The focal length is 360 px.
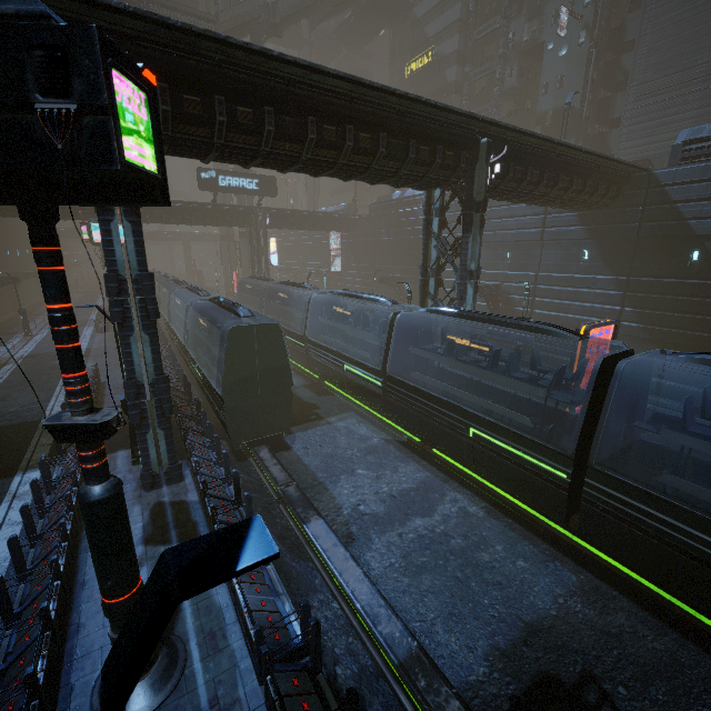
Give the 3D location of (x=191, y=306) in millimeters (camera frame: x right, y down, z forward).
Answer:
(-8981, -2710, 19484)

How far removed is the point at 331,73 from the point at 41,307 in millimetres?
57925

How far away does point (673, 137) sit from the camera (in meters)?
27.8

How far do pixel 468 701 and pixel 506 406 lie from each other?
7.44 meters

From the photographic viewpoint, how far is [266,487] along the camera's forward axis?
13023mm

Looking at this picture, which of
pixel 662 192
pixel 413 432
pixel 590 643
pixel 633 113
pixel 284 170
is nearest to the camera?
pixel 590 643

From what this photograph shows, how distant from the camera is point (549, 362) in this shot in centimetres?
2491

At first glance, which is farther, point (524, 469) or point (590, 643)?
point (524, 469)

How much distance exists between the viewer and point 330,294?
22453mm

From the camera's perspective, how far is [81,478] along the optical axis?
35.9 feet

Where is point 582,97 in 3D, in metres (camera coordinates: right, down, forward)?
(21.81, -24.79, 34.12)

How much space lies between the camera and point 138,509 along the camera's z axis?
10.4 metres

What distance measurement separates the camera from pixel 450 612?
8.59m

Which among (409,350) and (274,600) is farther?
(409,350)

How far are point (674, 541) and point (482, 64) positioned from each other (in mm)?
52318

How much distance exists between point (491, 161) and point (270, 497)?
16758mm

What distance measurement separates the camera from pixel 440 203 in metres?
18.0

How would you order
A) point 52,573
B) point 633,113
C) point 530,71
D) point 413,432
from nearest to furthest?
point 52,573 → point 413,432 → point 633,113 → point 530,71

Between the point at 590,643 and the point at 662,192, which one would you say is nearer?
the point at 590,643

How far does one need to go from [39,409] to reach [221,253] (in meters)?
45.1

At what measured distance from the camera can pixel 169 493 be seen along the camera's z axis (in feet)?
36.4

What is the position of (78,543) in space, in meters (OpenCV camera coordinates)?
(-7.08, 4.81, 9.09)

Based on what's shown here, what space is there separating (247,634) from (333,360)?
14.0 meters
